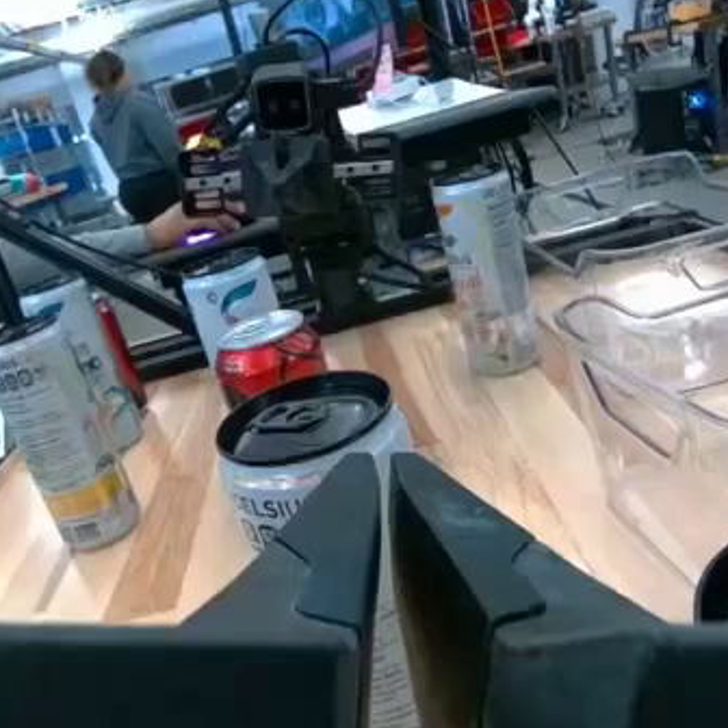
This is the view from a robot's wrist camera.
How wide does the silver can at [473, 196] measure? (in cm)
5.4
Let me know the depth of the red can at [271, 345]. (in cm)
40.1
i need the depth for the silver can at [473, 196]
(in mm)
502
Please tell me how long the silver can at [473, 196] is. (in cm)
15.6
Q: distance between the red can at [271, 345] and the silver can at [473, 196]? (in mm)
202
